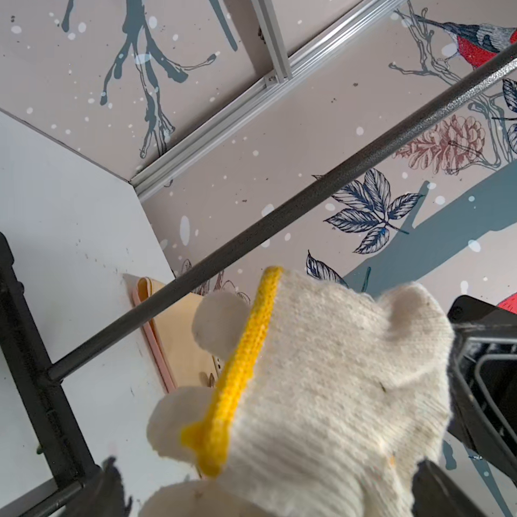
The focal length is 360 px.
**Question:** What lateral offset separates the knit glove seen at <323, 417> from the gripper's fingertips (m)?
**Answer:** Right: 0.016m

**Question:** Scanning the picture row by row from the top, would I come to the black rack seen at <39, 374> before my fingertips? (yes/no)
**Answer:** Yes

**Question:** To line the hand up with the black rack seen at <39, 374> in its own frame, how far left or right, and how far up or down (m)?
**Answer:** Left: 0.206m, down: 0.140m

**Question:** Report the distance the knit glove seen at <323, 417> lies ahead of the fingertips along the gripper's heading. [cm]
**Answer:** 1.2cm

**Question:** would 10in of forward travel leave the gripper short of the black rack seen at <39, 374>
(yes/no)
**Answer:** No

